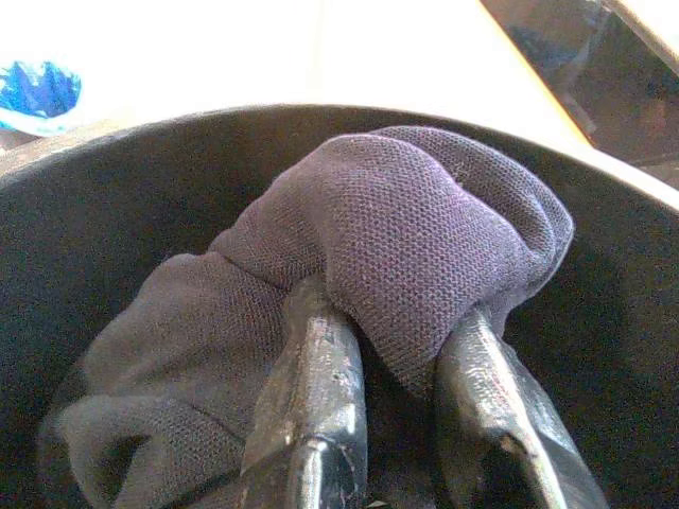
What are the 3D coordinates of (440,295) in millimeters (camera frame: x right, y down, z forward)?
(15, 6, 67)

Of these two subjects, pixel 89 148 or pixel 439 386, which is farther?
pixel 89 148

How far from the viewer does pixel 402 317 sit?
2.63 inches

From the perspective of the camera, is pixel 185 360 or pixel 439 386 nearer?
pixel 439 386

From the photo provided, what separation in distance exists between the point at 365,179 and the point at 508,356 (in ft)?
0.13

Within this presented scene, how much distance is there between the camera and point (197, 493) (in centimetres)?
8.8

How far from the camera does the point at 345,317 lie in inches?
2.92

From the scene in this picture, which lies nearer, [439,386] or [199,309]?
[439,386]

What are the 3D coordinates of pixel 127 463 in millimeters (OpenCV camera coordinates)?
(-52, 51, 104)

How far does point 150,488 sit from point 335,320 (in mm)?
59

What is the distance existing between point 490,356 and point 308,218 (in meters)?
0.05

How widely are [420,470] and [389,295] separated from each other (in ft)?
0.10

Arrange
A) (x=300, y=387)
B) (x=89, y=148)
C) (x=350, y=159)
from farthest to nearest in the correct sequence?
(x=89, y=148), (x=350, y=159), (x=300, y=387)

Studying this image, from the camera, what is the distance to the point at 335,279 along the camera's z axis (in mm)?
73

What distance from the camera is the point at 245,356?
110 mm

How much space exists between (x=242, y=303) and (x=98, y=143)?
0.07 meters

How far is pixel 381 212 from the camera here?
0.07 metres

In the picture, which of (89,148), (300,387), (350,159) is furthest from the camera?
(89,148)

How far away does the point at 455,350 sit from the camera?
6.4 cm

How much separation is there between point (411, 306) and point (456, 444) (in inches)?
0.81

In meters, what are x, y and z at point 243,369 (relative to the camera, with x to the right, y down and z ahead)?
(-0.025, 0.029, 0.109)

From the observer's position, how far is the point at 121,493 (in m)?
0.10

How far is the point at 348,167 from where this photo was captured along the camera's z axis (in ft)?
0.28
